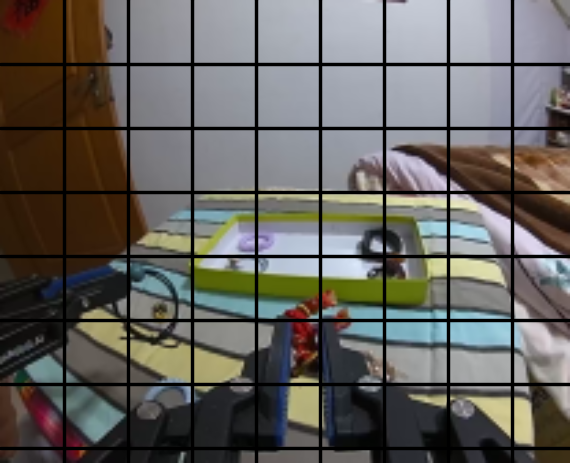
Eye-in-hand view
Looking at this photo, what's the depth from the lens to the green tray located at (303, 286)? approximately 12.7 inches
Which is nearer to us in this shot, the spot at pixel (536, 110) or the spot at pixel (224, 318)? the spot at pixel (224, 318)
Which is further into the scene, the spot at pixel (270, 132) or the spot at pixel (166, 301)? the spot at pixel (270, 132)
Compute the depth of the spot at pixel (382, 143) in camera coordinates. approximately 59.5 inches
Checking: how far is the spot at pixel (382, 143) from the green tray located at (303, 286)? approximately 55.0 inches
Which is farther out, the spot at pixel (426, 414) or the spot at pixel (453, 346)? the spot at pixel (453, 346)
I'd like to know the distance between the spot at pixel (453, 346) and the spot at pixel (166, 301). approximately 13.2 inches
